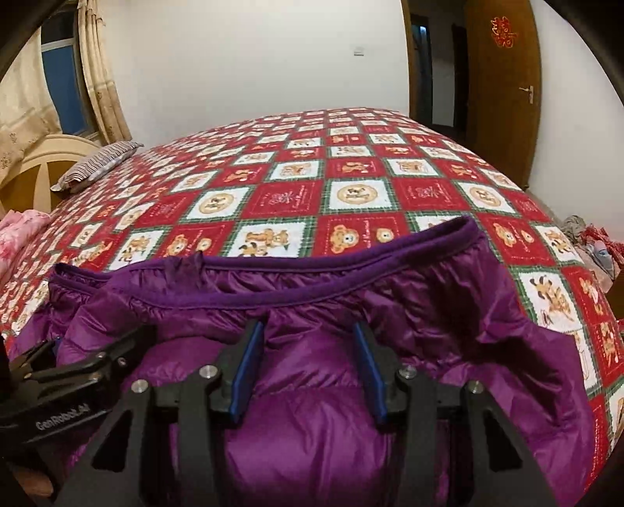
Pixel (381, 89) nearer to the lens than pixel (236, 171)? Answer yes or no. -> no
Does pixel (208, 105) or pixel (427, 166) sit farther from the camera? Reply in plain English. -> Pixel (208, 105).
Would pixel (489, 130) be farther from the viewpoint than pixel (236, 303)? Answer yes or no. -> yes
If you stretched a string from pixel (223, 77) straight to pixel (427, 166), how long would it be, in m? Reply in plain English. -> ~1.97 m
